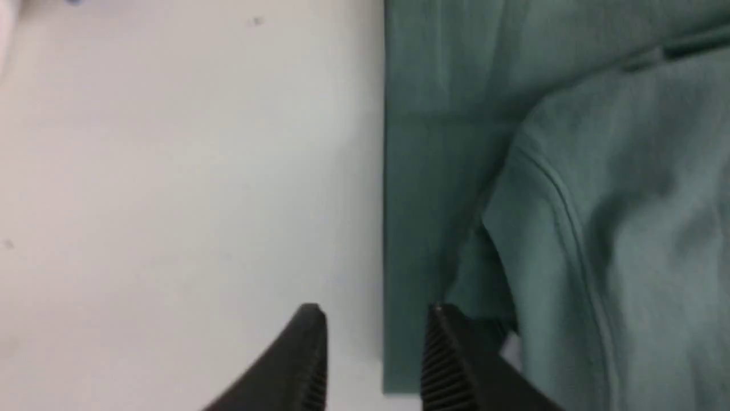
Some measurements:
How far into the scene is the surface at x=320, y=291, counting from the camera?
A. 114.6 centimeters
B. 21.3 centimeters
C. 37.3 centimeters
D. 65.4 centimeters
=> B
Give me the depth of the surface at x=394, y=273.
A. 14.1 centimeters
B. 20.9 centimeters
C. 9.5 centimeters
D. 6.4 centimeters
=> B
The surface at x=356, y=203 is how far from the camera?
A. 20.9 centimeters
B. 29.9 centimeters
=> A
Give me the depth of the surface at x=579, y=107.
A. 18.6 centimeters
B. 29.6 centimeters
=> A
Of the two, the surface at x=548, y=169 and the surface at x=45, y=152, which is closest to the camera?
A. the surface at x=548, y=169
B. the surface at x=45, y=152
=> A
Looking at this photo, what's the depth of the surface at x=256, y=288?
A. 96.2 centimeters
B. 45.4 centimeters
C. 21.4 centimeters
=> C
